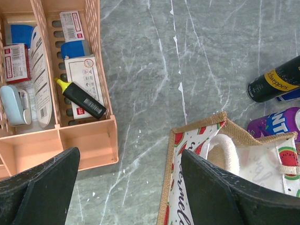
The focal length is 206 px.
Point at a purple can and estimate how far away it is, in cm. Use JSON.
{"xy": [279, 123], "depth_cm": 37.1}
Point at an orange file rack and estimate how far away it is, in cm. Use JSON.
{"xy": [95, 139], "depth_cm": 37.9}
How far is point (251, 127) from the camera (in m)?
0.444
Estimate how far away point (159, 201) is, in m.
0.383
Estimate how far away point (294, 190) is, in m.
0.289
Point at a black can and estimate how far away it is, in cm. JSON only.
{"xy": [273, 81], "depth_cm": 40.4}
